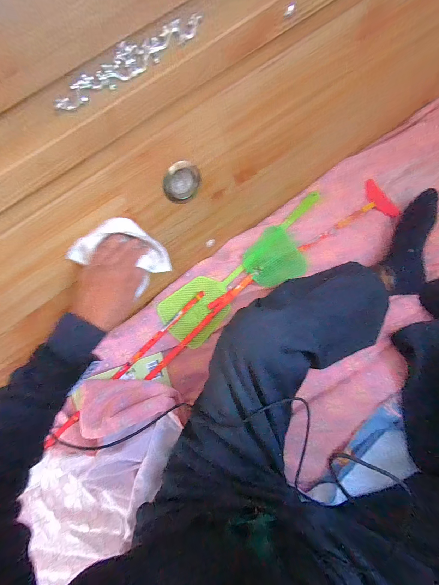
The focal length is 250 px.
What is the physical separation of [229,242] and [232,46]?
35.0 cm

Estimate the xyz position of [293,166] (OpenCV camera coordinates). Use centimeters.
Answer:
(17.1, -29.1, 57.0)

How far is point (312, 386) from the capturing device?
54.9 cm

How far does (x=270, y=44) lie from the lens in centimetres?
37.2

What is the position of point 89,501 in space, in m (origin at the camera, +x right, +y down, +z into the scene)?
(-0.264, 0.425, 0.504)

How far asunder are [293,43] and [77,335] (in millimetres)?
561

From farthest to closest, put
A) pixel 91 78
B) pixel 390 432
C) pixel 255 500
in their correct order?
1. pixel 390 432
2. pixel 255 500
3. pixel 91 78

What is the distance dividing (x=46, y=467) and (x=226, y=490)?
0.410 metres

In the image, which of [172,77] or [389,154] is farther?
[389,154]

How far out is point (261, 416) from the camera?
1.330 feet

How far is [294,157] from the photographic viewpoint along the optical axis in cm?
55.4

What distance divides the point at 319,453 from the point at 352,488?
7.0 cm

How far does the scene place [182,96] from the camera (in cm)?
35.6

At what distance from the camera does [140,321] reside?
569 mm

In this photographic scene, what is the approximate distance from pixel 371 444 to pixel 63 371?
580mm

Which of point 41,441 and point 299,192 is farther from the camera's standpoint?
point 299,192

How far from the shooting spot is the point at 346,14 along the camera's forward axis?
39.5 cm

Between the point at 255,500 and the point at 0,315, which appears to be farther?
the point at 0,315

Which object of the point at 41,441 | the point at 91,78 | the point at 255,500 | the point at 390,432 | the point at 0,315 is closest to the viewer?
the point at 91,78

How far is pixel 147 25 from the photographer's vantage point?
0.295 m

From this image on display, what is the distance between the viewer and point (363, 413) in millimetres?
519

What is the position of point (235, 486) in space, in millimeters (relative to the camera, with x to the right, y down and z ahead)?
(25, 297, 380)

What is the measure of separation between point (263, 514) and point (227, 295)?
39.5cm
